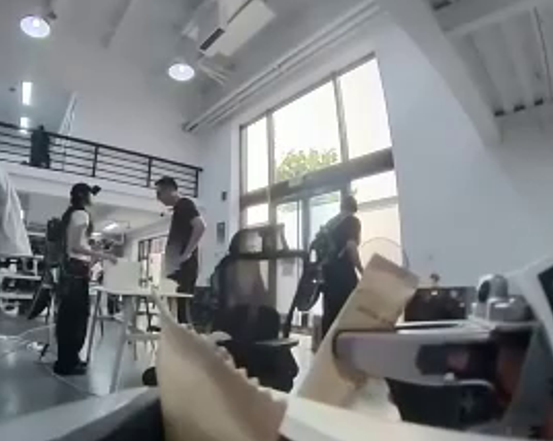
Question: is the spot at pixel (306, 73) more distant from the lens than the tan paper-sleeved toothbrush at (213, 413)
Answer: yes

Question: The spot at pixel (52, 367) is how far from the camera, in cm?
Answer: 197.3 cm from the camera.

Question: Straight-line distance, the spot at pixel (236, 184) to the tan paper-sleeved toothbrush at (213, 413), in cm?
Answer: Estimated: 590.3 cm.

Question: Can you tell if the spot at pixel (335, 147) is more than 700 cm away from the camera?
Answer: no

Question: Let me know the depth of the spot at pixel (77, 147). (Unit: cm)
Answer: The depth is 499.4 cm.

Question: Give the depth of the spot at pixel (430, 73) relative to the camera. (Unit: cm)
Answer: 379.0 cm.

